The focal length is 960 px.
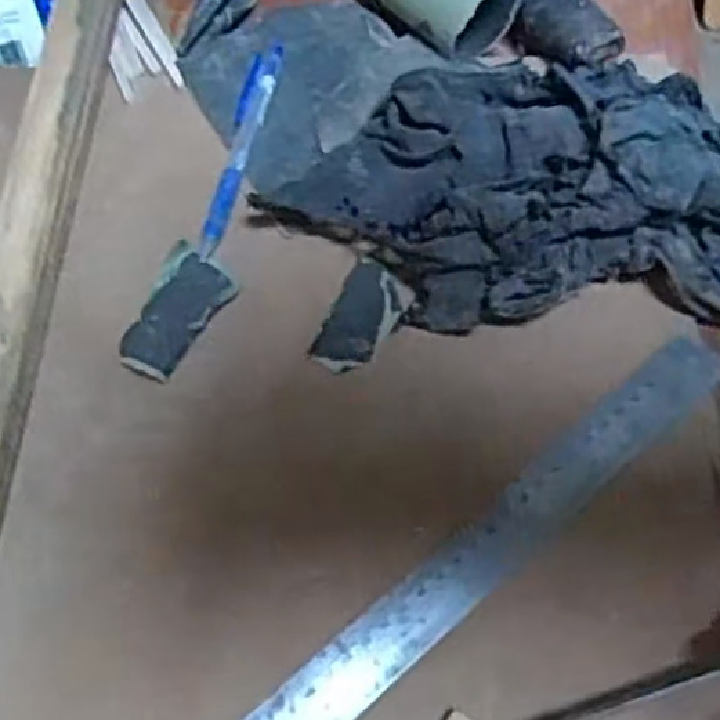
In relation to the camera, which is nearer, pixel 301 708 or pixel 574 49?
pixel 301 708

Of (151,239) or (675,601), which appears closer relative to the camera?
(675,601)

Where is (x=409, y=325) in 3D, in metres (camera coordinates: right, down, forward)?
(0.024, -0.016, 0.453)

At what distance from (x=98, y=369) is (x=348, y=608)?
0.17m

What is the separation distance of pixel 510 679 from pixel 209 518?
0.14 meters

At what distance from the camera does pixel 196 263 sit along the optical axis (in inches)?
18.55

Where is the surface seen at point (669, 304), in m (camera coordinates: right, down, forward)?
(0.144, -0.026, 0.445)

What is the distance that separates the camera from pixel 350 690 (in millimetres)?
384

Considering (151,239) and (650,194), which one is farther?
(151,239)

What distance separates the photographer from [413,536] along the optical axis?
0.41m

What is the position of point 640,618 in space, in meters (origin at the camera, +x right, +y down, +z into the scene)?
(0.113, 0.104, 0.385)

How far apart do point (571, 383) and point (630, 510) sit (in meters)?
0.06

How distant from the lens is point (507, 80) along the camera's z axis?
47.4 cm

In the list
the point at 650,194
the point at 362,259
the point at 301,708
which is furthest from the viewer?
the point at 362,259

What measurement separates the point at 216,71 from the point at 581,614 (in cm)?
34.5

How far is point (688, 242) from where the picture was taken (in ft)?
1.42

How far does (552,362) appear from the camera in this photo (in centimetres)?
43.9

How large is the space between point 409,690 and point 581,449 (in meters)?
0.13

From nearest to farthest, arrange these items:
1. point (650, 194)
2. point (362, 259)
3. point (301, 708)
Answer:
point (301, 708)
point (650, 194)
point (362, 259)

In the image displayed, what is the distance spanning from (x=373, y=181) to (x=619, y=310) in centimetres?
13.1

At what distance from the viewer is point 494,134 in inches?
17.57

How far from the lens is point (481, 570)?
401 mm

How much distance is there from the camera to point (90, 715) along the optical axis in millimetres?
394
